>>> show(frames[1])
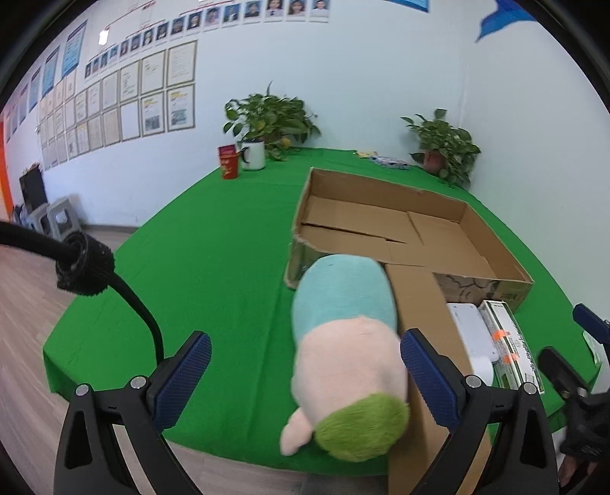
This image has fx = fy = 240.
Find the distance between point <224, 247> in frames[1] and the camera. It's roughly 0.414 m from the lens.
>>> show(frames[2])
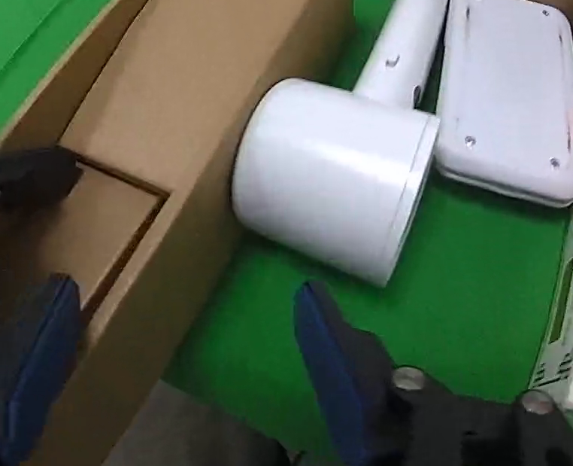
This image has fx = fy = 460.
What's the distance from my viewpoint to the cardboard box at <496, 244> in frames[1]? 0.423 m or so.
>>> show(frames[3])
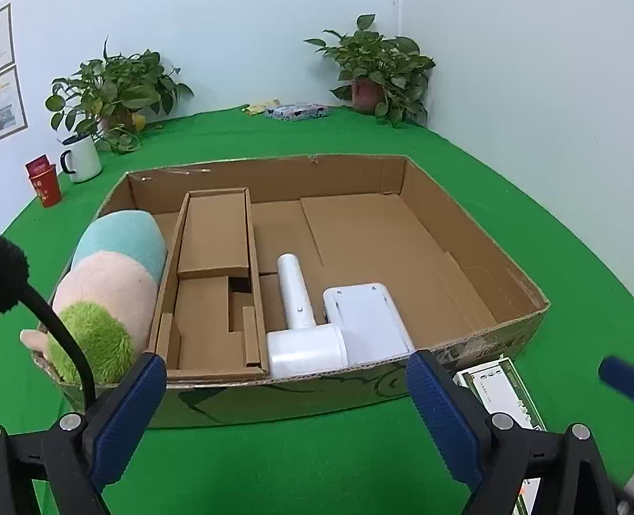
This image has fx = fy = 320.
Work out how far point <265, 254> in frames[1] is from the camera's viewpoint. 0.404 m.
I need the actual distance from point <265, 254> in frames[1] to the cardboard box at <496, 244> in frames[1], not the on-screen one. Best guess: 0.530 m.
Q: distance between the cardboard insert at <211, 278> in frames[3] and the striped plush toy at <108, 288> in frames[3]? Around 0.110 m.
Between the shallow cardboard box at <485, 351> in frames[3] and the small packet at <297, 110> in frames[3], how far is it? 0.948 m or so.
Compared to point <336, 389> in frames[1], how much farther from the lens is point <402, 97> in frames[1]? 0.890 m.
